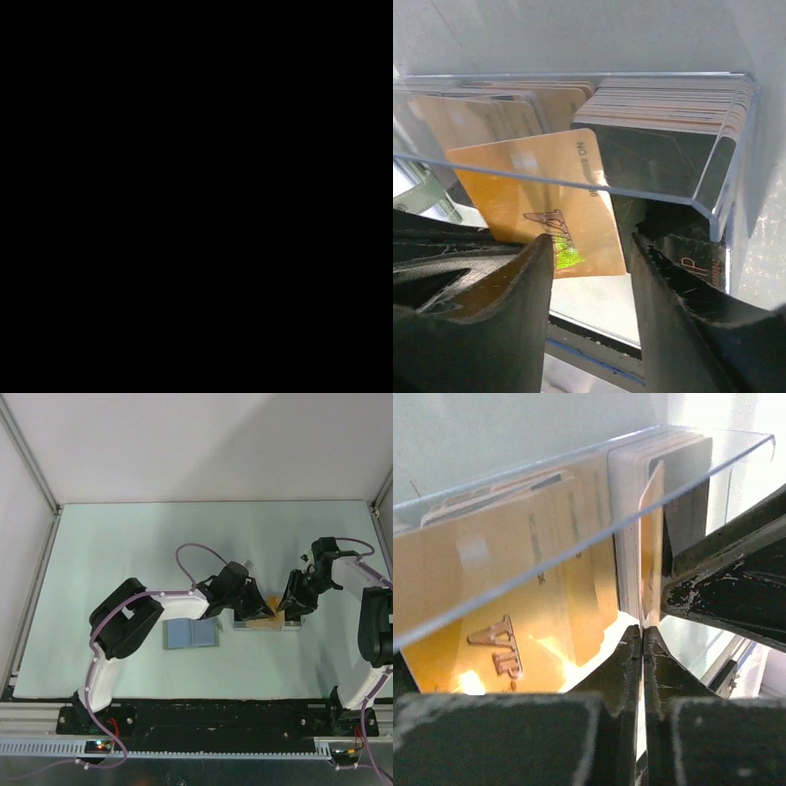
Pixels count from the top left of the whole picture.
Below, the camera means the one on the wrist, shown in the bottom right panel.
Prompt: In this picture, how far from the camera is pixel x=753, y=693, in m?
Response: 0.632 meters

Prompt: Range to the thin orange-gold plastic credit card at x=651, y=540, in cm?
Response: 14.4 centimeters

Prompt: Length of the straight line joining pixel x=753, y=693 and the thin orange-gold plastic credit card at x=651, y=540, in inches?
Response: 23.9 inches

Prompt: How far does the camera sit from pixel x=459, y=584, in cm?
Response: 10.7 centimeters

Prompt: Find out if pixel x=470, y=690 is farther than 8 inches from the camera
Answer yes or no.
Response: no

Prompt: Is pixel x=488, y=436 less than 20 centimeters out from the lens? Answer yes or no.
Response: yes

